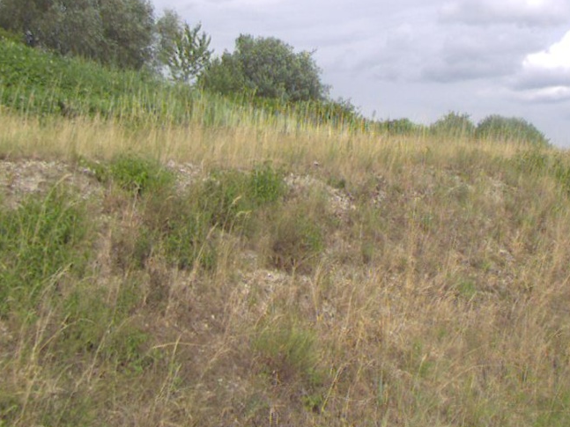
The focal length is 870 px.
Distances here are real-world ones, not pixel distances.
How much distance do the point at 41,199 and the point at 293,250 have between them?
247 cm

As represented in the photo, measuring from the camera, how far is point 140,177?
26.8 ft

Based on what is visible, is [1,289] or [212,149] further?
[212,149]

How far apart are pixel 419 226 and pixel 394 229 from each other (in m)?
0.31

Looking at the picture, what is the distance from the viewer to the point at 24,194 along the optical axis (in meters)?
7.20

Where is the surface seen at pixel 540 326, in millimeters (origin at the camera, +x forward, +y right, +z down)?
(9519, 2748, 1164)

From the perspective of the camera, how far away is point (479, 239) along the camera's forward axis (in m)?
10.9

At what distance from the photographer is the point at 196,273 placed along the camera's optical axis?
745 cm

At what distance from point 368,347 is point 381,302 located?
912 mm

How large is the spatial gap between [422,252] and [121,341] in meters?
4.56

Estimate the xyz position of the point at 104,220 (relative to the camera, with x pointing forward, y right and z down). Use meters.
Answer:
(7.50, -1.56, 0.06)

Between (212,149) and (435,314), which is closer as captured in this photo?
(435,314)

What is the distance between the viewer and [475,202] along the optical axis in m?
12.0

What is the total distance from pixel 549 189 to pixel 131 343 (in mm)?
10208

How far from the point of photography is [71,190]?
7.09 meters

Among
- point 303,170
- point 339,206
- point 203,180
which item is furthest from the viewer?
point 303,170

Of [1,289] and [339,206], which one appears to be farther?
[339,206]

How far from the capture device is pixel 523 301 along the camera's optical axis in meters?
9.80

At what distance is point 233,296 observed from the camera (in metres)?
7.36

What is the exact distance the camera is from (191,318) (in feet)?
22.9

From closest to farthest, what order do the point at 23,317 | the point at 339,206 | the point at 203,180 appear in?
1. the point at 23,317
2. the point at 203,180
3. the point at 339,206

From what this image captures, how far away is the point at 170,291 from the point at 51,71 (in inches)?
767

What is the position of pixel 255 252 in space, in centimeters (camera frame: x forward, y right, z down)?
(825, -29, 35)
